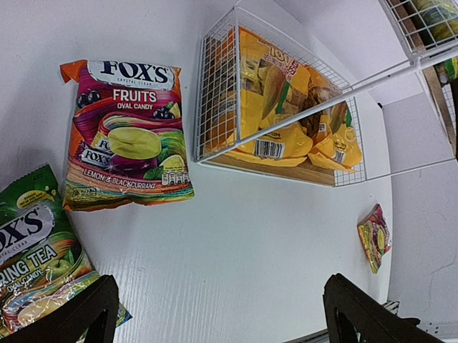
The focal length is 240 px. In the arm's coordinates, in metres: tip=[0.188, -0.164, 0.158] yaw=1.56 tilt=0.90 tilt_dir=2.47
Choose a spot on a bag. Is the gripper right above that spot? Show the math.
Bag: at (127, 149)
Where the gripper would land: (123, 250)
Error right in the picture ≈ -0.009 m
Error up in the picture ≈ 0.093 m
Picture right, in the arm's axes = (cos(yaw), sin(yaw)) = (cos(1.56), sin(1.56)) = (0.011, 1.000)
Picture up, in the arm's axes = (-sin(yaw), cos(yaw)) = (-1.000, 0.011)
Move = error right × picture right + error up × picture up = -0.009 × (0.011, 1.000) + 0.093 × (-1.000, 0.011) = (-0.093, -0.008) m
Goal = tip + move = (0.188, -0.164) + (-0.093, -0.008) = (0.095, -0.172) m
Length of the move = √((-0.093)² + (-0.008)²) = 0.093 m
Lined up (within 0.02 m)? 0.093 ≥ 0.02, so no
